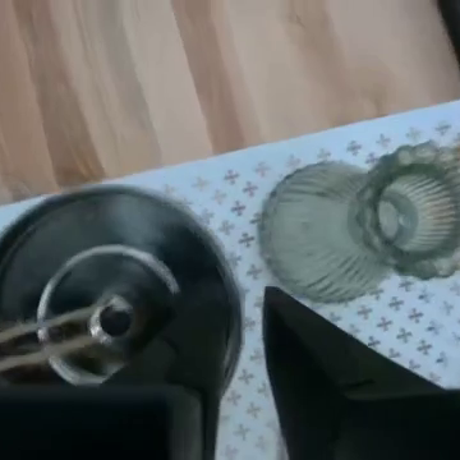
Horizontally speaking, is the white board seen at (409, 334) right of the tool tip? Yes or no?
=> Yes.
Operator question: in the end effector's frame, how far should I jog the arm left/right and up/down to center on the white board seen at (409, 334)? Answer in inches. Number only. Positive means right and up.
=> (3.5, -2.4)
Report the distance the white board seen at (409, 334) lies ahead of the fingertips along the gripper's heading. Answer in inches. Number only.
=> 2.9
